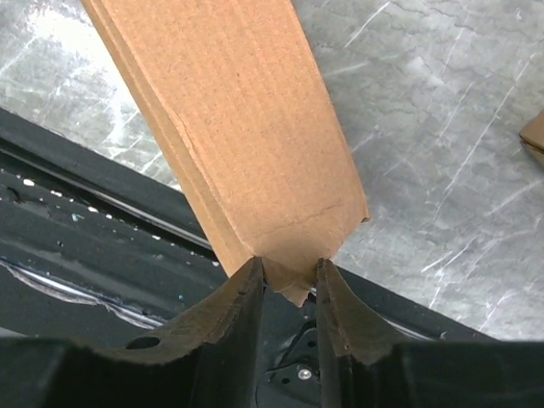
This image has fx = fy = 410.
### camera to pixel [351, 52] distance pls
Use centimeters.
~22.0 centimeters.

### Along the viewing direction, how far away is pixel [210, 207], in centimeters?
~15.1 centimeters.

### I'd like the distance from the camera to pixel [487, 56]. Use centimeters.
~21.7 centimeters.

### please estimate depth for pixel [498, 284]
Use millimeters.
~273 millimeters.

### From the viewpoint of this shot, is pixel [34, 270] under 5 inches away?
No.

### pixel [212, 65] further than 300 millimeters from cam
No.

